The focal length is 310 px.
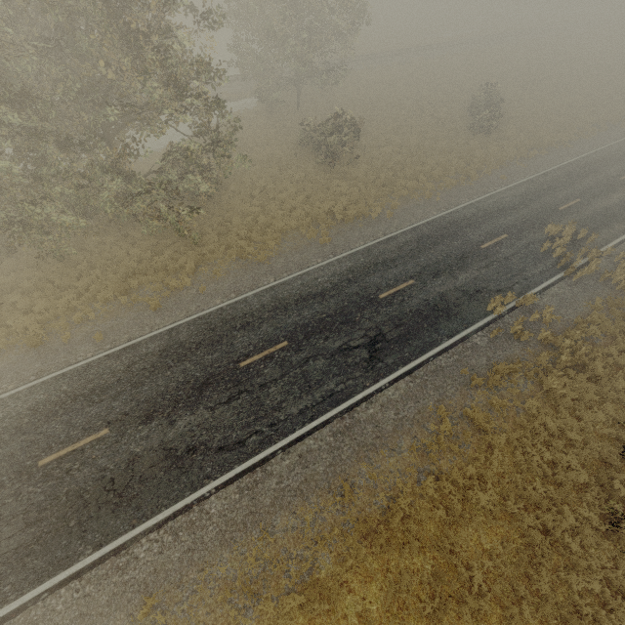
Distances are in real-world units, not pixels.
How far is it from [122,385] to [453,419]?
13.1 m

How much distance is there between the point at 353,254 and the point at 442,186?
10212 mm

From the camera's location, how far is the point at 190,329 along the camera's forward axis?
14.3 meters

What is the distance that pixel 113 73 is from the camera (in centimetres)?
1137

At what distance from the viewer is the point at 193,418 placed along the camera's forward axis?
38.4 ft

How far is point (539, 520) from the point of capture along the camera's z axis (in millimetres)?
9875

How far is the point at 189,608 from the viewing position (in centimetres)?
870

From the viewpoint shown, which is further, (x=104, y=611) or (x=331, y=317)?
(x=331, y=317)

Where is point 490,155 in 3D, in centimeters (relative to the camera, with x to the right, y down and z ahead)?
(1425, -1253, 2498)

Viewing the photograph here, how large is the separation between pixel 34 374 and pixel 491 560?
18158 millimetres

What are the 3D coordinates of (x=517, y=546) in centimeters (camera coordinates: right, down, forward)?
(638, 730, 975)

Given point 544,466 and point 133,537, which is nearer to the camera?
point 133,537

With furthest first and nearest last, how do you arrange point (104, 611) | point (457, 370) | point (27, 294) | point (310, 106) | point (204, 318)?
1. point (310, 106)
2. point (27, 294)
3. point (204, 318)
4. point (457, 370)
5. point (104, 611)

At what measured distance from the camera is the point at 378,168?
941 inches

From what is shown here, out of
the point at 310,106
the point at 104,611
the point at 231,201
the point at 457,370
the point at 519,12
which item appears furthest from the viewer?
the point at 519,12

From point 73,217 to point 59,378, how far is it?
6981mm

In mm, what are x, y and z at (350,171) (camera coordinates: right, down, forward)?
(2767, -10386, 23000)

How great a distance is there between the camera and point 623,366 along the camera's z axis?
1358 centimetres

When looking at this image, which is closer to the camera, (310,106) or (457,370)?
(457,370)

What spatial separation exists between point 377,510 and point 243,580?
447 centimetres

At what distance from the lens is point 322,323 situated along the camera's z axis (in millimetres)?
14453

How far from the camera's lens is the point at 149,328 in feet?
47.9

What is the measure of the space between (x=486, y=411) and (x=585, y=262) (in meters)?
11.8
